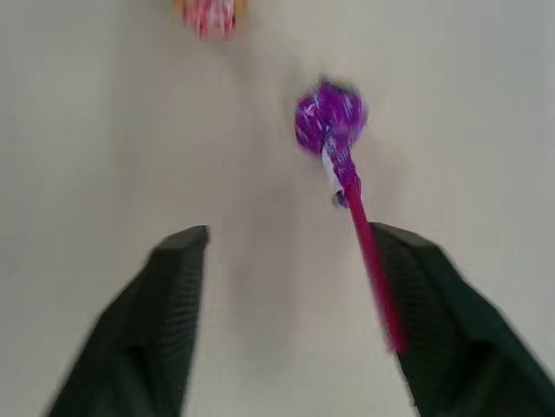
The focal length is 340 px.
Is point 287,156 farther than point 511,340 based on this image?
Yes

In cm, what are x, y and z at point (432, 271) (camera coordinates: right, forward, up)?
(3.3, 7.1, -1.3)

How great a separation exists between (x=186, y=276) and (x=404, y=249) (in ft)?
0.17

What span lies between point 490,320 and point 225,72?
0.410ft

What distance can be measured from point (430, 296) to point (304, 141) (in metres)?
0.08

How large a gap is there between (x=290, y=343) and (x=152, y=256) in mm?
49

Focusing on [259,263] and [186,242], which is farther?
[259,263]

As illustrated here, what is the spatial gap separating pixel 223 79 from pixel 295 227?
2.67 inches

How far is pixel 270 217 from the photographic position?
126mm

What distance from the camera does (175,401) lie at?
0.07 m

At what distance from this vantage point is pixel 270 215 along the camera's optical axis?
12.7 centimetres

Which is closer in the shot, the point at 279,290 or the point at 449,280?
the point at 449,280

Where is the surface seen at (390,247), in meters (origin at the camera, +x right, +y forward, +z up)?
(0.030, 0.086, -0.010)

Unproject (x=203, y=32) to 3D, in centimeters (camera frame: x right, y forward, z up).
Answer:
(-2.9, 14.2, 7.3)

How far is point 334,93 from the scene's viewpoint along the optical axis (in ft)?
0.42

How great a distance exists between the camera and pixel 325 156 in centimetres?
11.6

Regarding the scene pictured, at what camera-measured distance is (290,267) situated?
118mm

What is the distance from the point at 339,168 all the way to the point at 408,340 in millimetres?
55

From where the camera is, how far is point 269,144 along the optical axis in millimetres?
136

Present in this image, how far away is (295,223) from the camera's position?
0.13 meters

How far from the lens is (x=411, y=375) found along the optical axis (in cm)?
7.4
